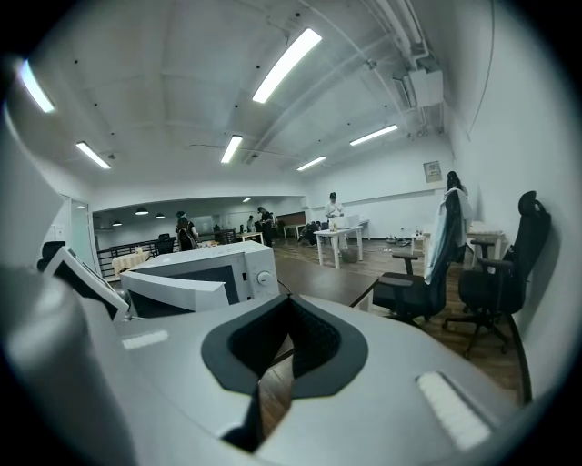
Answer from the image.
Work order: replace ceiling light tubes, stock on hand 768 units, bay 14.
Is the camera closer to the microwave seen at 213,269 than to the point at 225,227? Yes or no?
yes
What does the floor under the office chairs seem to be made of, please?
Wood or wood-look planks.
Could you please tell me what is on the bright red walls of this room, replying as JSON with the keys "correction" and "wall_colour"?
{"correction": "The walls are not bright red; they look white.", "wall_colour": "white"}
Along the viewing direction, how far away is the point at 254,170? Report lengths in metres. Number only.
5.03
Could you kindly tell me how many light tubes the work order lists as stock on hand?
768 units.
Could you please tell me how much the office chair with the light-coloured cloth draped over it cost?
I'm sorry, but the photo can't show what that chair cost.
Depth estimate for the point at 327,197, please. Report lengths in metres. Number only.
5.68
